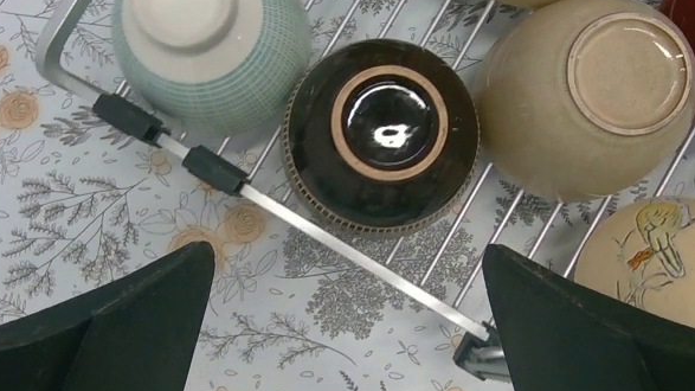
### hmm, the tan bowl at 586,94... left of my hand or right? Answer in JSON.
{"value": "right"}

### Looking at the image, is the dish rack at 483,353 situated on the gripper's left or right? Answer in JSON.
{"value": "right"}

### hand lined up w/ the dark bowl at 380,129 to within 2 in? Answer in JSON.
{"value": true}

